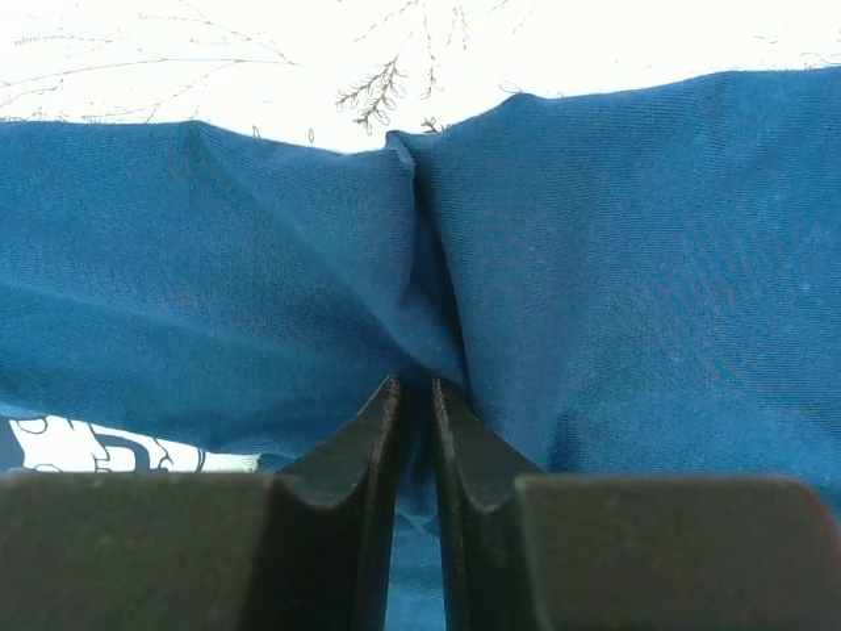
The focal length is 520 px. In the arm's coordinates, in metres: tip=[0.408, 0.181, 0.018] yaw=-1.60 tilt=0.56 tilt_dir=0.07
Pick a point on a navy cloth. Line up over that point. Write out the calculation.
Navy cloth: at (614, 263)
Where the gripper would land: (416, 386)
Offset right in the image: about 0.051 m
Offset up in the image: about 0.038 m
Image right, in the arm's axes = (cos(yaw), sin(yaw)) = (cos(-1.60), sin(-1.60)) = (-0.029, -1.000)
Image up, in the arm's axes = (-sin(yaw), cos(yaw)) = (1.000, -0.029)
Move = offset right * image right + offset up * image up = 0.051 * (-0.029, -1.000) + 0.038 * (1.000, -0.029) = (0.037, -0.052) m
Goal = tip + move = (0.408, 0.181) + (0.037, -0.052) = (0.445, 0.129) m
Distance to move = sqrt(0.037^2 + (-0.052)^2) = 0.064 m
Lined up already (within 0.02 m)? 0.064 >= 0.02, so no
